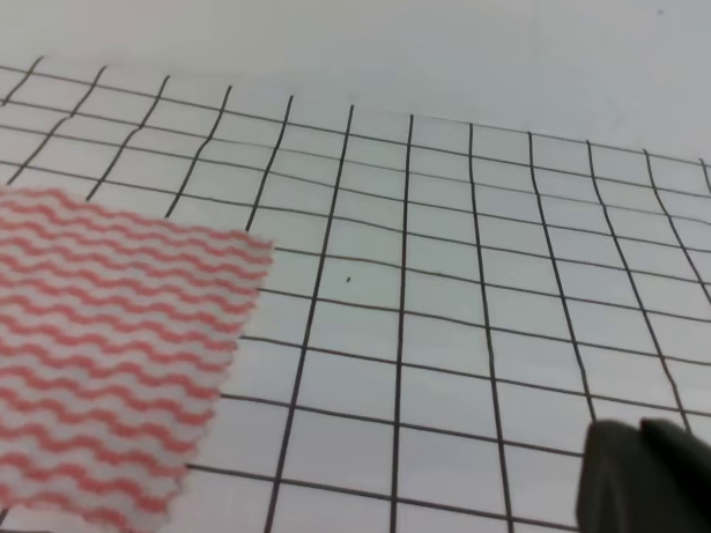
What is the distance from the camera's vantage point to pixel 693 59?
550mm

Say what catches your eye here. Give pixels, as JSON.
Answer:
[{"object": "towel", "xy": [98, 342]}]

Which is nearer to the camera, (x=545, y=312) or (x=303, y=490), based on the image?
(x=303, y=490)

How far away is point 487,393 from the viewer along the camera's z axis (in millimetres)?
327

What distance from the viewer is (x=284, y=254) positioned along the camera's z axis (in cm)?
38.6

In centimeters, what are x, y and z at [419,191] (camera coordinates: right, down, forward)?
(4.2, -5.0, 46.6)

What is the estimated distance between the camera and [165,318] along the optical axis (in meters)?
0.337

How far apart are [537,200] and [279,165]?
0.178 metres

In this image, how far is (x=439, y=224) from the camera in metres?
0.437

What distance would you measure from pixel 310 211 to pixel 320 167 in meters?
0.056

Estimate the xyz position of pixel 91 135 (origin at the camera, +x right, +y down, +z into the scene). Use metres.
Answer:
(-0.168, -0.083, 0.452)

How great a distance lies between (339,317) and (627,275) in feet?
0.639

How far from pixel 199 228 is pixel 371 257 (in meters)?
0.099

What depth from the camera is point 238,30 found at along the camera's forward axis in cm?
54.4

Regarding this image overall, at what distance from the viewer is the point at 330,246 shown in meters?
0.396

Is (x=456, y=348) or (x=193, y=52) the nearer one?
(x=456, y=348)

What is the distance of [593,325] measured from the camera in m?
0.386

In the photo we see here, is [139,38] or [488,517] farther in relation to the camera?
[139,38]
